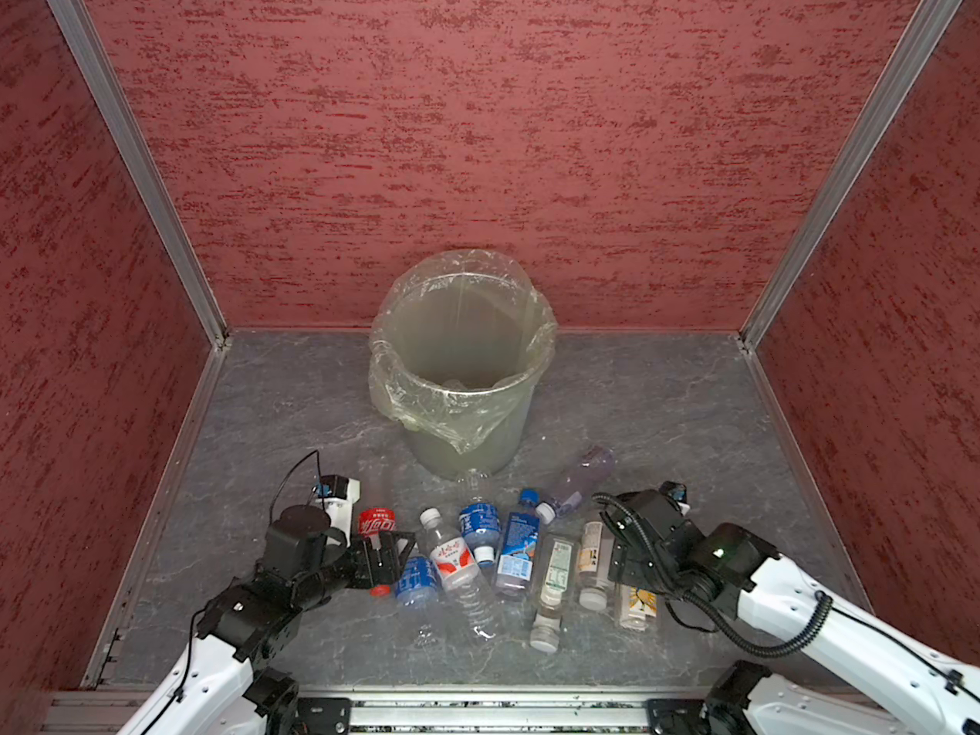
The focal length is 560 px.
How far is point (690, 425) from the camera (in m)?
1.092
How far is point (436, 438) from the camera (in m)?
0.817
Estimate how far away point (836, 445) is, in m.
1.010
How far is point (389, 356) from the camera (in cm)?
82.3
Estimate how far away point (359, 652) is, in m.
0.827
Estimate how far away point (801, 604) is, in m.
0.511
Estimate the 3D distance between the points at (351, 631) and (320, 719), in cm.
12.1
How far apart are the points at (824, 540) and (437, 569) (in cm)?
67.9
